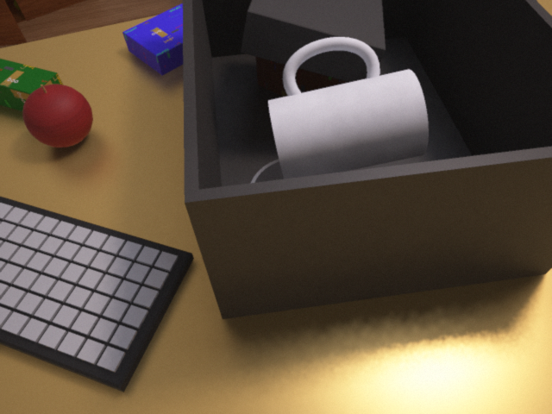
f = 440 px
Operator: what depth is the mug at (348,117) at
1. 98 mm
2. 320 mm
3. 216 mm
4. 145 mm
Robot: 2. 320 mm
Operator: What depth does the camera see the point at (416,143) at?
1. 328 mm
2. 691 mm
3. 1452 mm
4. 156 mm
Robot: 1. 328 mm
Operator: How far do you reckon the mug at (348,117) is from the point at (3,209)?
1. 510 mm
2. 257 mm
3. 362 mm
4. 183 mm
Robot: 3. 362 mm
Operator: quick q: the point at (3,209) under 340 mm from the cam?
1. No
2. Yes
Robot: 1. No
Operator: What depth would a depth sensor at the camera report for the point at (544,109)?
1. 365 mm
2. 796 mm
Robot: 1. 365 mm
